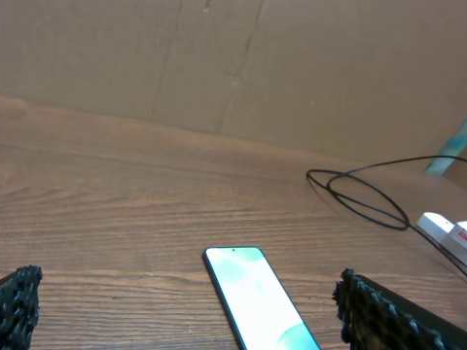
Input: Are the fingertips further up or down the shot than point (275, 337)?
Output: Up.
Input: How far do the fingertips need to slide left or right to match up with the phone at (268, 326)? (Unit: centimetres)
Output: Right 7.0 cm.
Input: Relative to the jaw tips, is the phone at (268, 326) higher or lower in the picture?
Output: Lower.
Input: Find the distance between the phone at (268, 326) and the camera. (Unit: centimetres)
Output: 29.0 cm.
